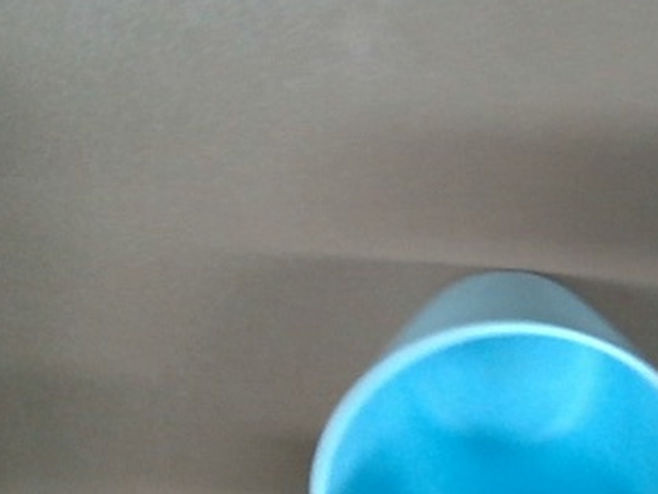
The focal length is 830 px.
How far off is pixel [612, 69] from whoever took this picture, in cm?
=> 20.7 cm.
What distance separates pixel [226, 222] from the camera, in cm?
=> 23.5 cm.
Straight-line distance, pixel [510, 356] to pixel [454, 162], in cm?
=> 5.5 cm.
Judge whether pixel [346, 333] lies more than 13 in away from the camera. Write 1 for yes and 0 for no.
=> 0
